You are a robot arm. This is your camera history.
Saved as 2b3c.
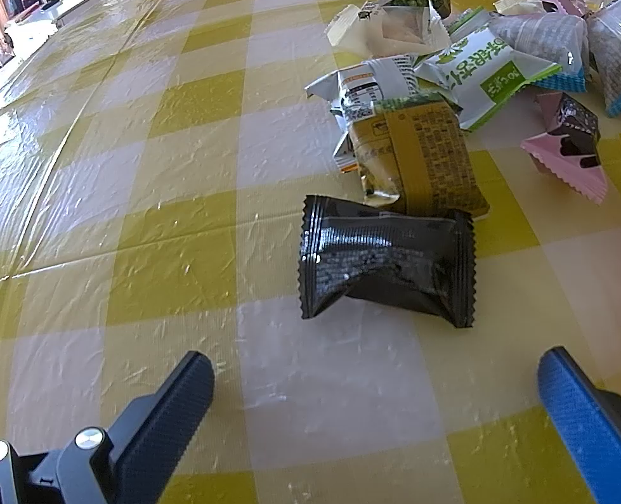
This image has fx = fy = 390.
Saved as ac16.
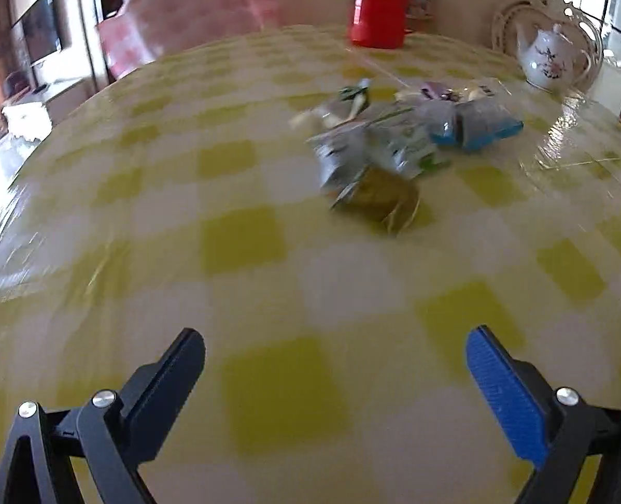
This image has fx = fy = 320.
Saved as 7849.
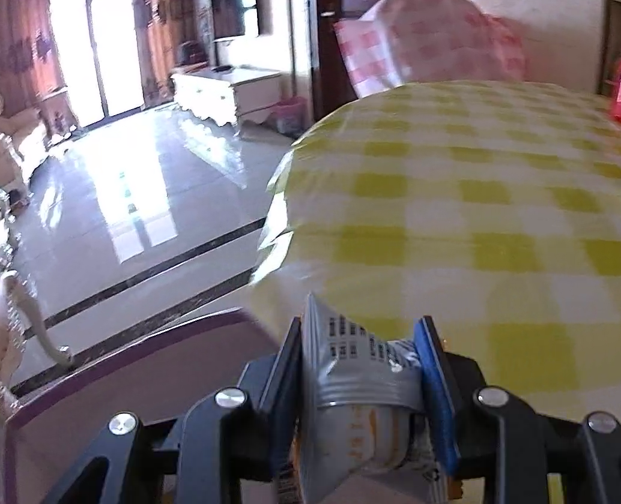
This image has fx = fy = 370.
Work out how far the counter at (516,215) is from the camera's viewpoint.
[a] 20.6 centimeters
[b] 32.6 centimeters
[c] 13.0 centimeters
b
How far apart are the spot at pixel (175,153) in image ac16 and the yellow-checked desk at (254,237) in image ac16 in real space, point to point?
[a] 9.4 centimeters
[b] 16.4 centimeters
b
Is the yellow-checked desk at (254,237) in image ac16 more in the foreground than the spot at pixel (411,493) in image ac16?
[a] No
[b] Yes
a
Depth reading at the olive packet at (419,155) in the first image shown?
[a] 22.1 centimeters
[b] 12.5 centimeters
b
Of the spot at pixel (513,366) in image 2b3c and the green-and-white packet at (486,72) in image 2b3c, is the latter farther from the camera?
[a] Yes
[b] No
a
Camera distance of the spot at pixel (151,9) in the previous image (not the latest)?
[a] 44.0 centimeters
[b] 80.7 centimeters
b
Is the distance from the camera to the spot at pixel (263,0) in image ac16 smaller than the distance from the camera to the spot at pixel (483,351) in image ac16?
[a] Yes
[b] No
b
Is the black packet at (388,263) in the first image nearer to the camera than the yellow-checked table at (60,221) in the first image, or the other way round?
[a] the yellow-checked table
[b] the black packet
b
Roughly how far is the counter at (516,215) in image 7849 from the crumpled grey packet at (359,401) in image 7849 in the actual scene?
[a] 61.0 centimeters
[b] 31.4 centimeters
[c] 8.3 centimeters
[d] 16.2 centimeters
b
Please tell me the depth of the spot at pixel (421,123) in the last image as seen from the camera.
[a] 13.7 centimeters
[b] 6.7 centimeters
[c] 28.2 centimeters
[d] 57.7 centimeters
d
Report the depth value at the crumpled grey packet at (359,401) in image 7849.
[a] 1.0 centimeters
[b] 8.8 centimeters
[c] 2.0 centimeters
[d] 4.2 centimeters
b
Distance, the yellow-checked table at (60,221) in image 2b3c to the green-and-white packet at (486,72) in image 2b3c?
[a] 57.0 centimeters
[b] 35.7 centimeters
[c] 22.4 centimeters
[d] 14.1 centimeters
c
